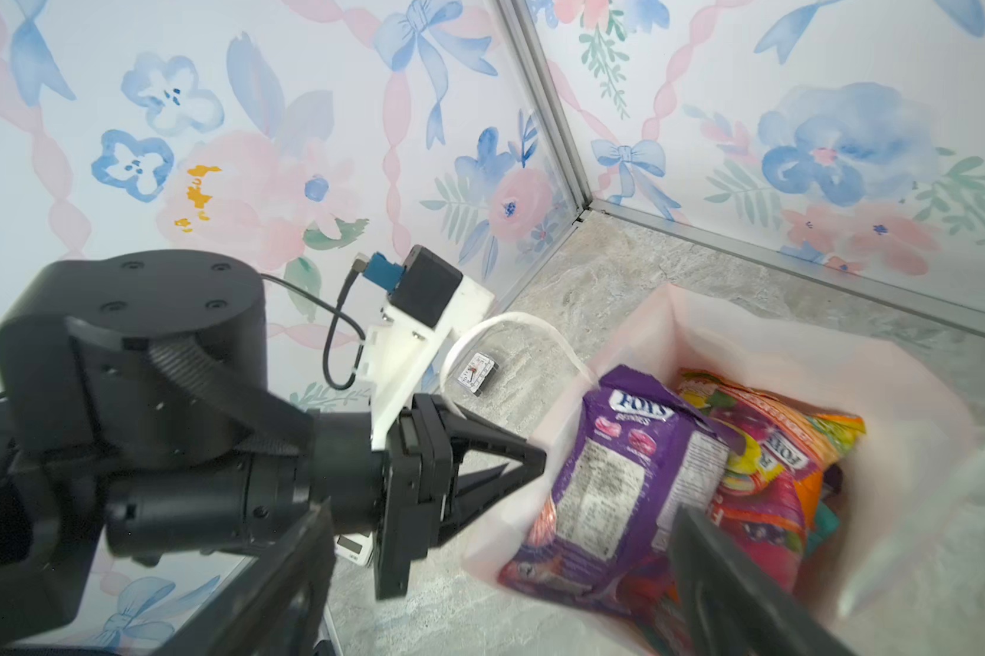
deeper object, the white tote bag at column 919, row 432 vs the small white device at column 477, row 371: the small white device
